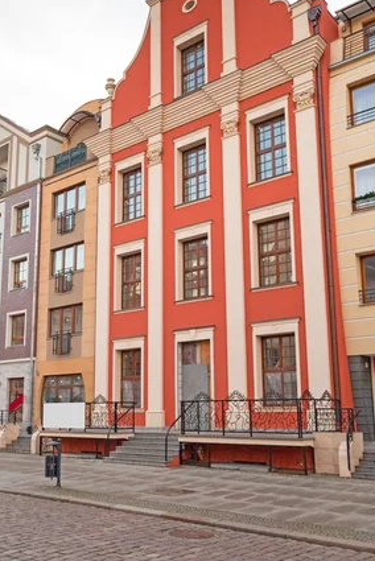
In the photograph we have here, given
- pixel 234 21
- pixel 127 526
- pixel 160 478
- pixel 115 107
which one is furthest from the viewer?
pixel 115 107

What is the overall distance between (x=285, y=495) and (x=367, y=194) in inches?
392

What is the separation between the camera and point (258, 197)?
1988cm

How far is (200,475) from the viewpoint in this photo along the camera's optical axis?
14746 millimetres

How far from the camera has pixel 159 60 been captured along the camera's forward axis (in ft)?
78.9

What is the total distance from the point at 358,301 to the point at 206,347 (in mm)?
5542

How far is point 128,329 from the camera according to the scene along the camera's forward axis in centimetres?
2269

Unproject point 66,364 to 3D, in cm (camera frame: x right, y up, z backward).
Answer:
(-519, -363, -2499)

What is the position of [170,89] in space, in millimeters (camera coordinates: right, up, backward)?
(-669, 7703, -23462)

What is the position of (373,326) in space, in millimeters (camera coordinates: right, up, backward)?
(5360, -1336, -17126)

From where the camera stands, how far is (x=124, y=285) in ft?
78.0

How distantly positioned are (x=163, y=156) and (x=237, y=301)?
714 centimetres

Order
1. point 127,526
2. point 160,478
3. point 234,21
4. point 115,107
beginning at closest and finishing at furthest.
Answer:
point 127,526 → point 160,478 → point 234,21 → point 115,107

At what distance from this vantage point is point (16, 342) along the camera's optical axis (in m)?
28.0

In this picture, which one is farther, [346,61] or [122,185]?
[122,185]

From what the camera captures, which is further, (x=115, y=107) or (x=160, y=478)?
(x=115, y=107)

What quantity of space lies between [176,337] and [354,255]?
22.8 ft

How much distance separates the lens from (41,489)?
1277 cm

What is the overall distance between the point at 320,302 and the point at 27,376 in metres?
15.0

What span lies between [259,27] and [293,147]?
506 centimetres

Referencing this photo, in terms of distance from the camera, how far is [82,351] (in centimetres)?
2451

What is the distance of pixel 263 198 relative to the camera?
19749 mm

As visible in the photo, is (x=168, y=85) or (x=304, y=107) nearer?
(x=304, y=107)
